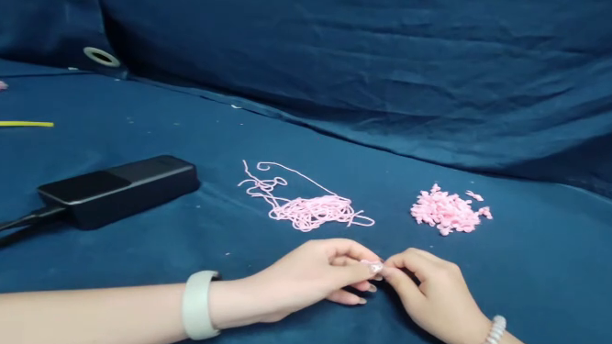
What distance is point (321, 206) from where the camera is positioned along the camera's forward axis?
0.413 meters

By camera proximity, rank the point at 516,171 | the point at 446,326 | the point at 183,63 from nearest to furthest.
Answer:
the point at 446,326, the point at 516,171, the point at 183,63

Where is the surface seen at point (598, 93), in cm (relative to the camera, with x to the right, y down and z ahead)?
(52.8, -19.5, 41.8)

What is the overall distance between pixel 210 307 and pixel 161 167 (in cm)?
24.3

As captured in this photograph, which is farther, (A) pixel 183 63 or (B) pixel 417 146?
(A) pixel 183 63

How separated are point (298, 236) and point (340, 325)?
14.5 centimetres

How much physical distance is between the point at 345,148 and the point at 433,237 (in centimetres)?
34.1

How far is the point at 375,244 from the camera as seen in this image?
1.163 feet

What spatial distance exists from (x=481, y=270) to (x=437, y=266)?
0.146m

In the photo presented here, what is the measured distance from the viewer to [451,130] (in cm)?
61.7

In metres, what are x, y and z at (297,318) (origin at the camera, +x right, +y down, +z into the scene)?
(-0.006, 0.175, 0.263)

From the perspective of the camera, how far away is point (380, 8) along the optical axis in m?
0.519

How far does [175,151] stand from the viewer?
1.794 feet

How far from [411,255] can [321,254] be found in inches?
3.41

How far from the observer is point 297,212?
403mm

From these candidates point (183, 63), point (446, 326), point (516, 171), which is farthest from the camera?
point (183, 63)

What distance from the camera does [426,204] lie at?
1.416 ft

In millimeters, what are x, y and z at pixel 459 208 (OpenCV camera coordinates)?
(245, 78, 419)

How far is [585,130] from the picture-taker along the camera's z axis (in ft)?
1.501

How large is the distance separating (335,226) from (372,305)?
0.472ft

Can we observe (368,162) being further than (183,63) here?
No

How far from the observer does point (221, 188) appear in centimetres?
45.2
